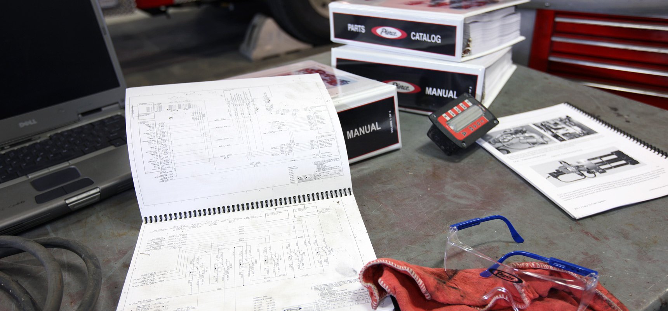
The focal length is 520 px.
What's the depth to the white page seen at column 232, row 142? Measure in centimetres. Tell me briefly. Looks like 65.8cm.
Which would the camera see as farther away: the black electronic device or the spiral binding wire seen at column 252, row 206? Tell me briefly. The black electronic device is farther.
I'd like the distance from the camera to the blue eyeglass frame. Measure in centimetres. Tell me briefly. I'd estimate 55.5cm.
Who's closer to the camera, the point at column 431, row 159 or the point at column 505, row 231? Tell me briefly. The point at column 505, row 231, by the look of it.
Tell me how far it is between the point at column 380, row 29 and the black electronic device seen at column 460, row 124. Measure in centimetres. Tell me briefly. 21.7cm
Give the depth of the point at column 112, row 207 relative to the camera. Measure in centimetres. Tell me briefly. It's roughly 69.4cm from the lens.
